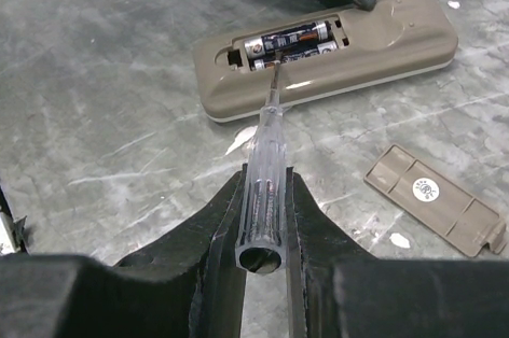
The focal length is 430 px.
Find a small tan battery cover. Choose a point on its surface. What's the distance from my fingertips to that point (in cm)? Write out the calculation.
Where the fingertips would meet: at (267, 181), depth ≈ 14.9 cm
Small tan battery cover: at (463, 220), depth ≈ 17.5 cm
Forward = object depth - fingertip depth = 17.5 - 14.9 = 2.6 cm
Right of the fingertips ≈ 8.0 cm
Down from the fingertips ≈ 2.0 cm
Total distance = √(forward² + right² + down²) = √(2.6² + 8.0² + 2.0²) = 8.6 cm
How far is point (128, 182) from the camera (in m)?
0.21
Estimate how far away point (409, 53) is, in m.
0.21
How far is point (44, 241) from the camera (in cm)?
19.8
